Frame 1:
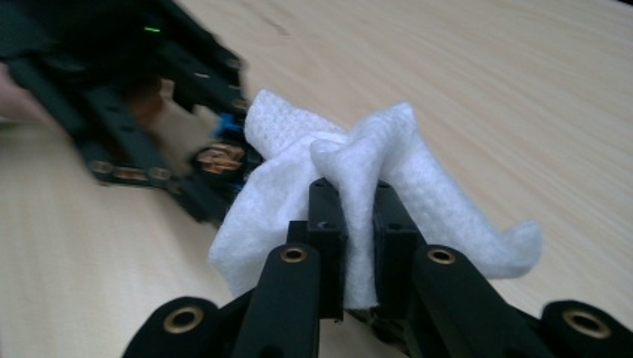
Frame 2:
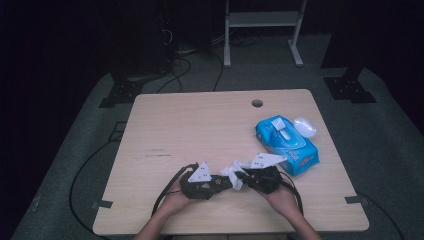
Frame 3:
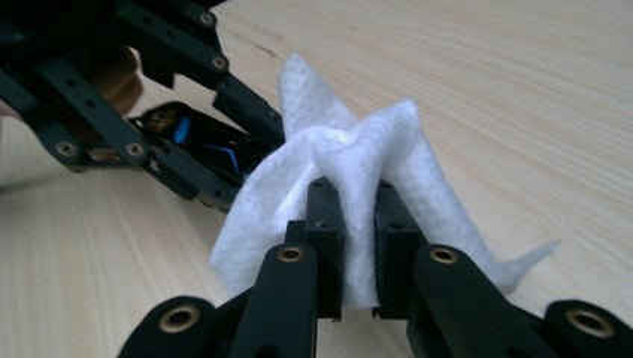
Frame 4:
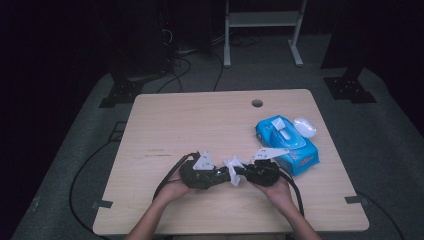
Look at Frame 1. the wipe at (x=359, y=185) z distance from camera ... 8.7 centimetres
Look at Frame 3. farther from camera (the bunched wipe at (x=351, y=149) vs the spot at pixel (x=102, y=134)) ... The spot at pixel (x=102, y=134)
